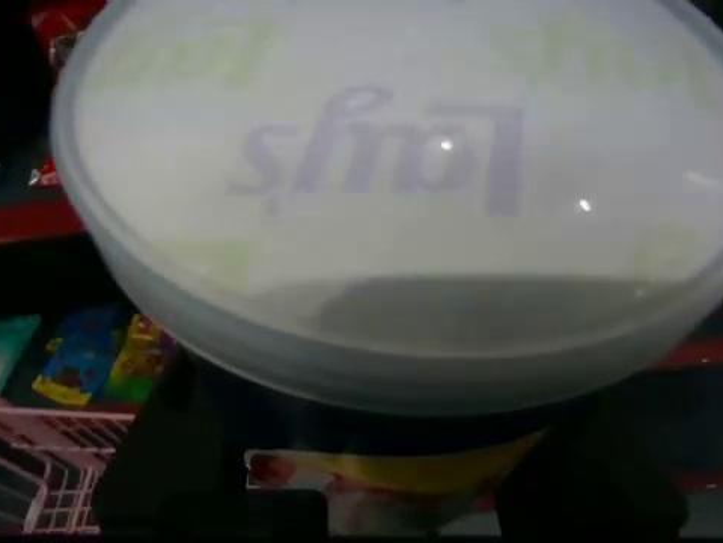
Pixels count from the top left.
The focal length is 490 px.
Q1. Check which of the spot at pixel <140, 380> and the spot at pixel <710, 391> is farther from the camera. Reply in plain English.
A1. The spot at pixel <710, 391> lies farther out.

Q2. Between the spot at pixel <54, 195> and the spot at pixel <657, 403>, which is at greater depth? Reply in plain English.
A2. I think the spot at pixel <657, 403>.

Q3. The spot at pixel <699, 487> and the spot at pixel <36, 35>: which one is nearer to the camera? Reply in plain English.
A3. The spot at pixel <36, 35> is the nearer one.

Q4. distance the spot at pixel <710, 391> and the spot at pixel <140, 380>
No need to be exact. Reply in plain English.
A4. Somewhere around 1224 millimetres.

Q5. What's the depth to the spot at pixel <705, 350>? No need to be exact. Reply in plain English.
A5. I'd say 805 millimetres.

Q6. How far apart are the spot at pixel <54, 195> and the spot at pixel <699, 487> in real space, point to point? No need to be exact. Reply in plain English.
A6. 1275 millimetres or so.

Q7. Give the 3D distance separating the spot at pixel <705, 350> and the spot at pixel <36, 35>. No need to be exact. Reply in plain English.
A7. Around 1048 millimetres.

